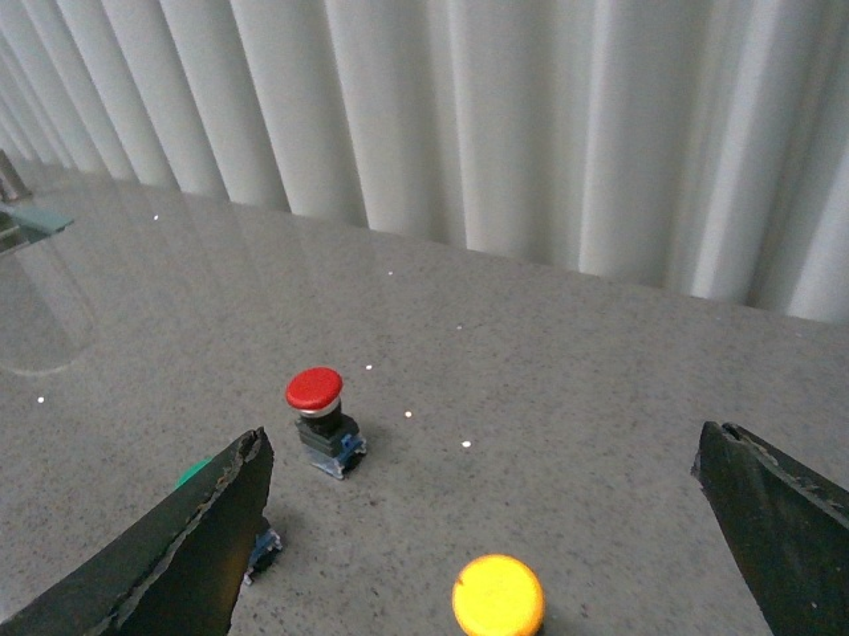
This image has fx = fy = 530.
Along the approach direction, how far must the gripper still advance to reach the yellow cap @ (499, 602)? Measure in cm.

Estimated 5.8 centimetres.

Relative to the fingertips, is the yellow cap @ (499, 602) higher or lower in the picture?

The yellow cap @ (499, 602) is lower in the picture.

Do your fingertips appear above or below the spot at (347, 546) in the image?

In the image, the fingertips are above the spot at (347, 546).

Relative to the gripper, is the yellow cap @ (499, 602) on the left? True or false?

false

